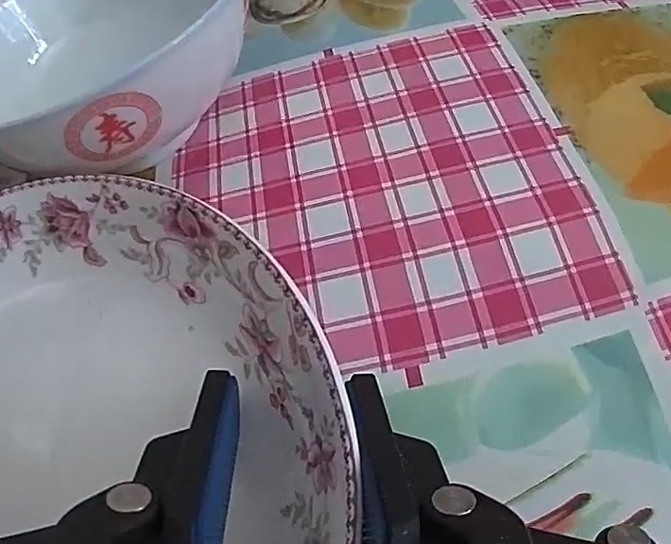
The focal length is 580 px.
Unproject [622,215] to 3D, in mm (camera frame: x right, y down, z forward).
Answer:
(79, -14, 146)

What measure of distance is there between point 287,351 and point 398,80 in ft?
0.369

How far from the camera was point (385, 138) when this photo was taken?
0.177 metres

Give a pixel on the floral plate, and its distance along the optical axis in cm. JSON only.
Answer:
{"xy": [47, 355], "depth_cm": 14.5}

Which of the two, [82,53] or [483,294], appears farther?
[82,53]

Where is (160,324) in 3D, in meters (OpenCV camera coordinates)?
(-0.044, 0.014, 0.143)

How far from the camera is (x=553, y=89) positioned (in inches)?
6.94

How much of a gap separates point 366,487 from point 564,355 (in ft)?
0.213

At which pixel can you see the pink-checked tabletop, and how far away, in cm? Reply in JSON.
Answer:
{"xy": [463, 176], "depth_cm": 16.3}

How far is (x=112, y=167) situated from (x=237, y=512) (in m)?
0.101

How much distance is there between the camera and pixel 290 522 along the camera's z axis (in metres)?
0.106

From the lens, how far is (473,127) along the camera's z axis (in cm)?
17.3

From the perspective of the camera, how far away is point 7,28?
0.584 ft

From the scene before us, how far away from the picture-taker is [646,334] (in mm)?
128

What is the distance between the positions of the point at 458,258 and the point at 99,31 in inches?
6.02

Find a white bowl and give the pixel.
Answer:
(104, 62)

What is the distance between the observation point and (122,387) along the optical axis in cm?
13.7

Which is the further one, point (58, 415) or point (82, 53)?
point (82, 53)

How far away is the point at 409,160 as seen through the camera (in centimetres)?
17.0

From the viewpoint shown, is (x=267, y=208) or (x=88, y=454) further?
(x=267, y=208)
